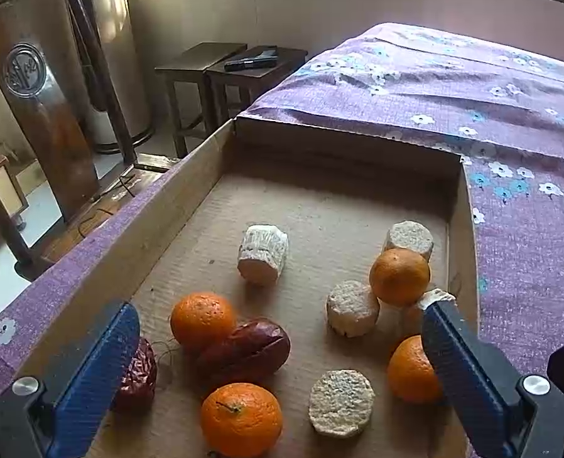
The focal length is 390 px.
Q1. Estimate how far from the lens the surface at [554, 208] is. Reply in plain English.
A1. The distance between the camera and the surface at [554, 208] comes out to 0.286 m.

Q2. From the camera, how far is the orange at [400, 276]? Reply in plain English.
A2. The distance between the camera and the orange at [400, 276] comes out to 0.197 m.

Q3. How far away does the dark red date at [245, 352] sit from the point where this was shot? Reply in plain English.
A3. The dark red date at [245, 352] lies at roughly 0.179 m from the camera.

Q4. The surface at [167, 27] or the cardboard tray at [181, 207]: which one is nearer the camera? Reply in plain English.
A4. Of the two, the surface at [167, 27] and the cardboard tray at [181, 207], the one nearest the camera is the cardboard tray at [181, 207].

